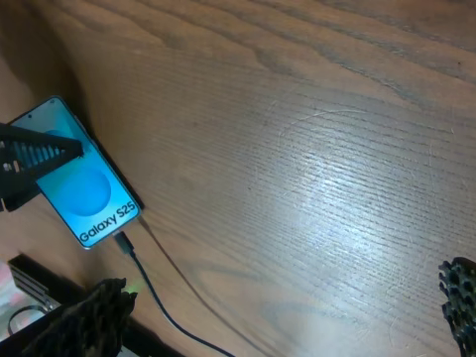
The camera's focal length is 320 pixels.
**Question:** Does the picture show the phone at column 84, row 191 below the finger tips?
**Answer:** No.

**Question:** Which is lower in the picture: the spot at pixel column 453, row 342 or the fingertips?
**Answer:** In the picture, the spot at pixel column 453, row 342 appears lower than the fingertips.

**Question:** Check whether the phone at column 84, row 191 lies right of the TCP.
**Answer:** No.

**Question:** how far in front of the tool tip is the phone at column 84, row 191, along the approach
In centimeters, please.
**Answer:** Roughly 21.1 cm ahead of the tips.

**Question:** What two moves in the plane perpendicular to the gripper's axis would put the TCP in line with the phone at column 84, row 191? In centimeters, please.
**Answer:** Move the gripper 18.9 cm left and 7.5 cm down.

